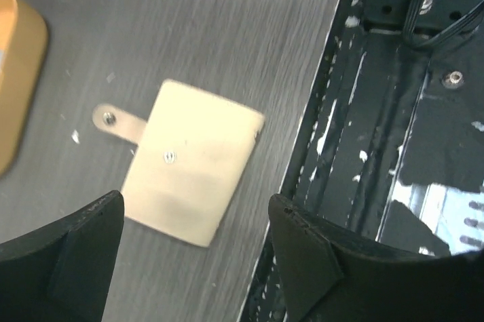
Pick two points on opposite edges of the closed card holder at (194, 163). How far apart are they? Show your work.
Real size ≈ 10.5 cm
Opposite edges: (135, 220), (192, 86)
Size in pixels = √((192 − 135)² + (220 − 86)²) = 146 px
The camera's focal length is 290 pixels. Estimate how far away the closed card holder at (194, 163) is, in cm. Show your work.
Distance = focal length × real size / size in pixels = 290 × 10.5 / 146 = 20.9 cm
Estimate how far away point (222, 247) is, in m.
0.221
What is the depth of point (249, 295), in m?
0.211
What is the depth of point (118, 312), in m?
0.237
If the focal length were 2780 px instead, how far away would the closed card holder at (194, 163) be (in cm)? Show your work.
Distance = focal length × real size / size in pixels = 2780 × 10.5 / 146 = 199.9 cm
